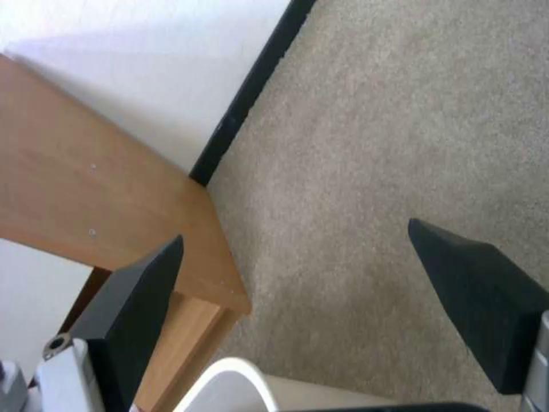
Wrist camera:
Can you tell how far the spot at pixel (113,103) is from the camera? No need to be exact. 57 cm
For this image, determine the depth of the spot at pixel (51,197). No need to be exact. 34 cm
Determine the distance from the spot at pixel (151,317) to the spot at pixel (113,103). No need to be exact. 59 cm
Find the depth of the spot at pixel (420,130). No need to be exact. 43 cm
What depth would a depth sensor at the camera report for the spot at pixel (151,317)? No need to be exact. 10 cm
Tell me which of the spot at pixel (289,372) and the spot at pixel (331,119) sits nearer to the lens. the spot at pixel (289,372)
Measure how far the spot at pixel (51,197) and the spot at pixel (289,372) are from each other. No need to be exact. 38 cm
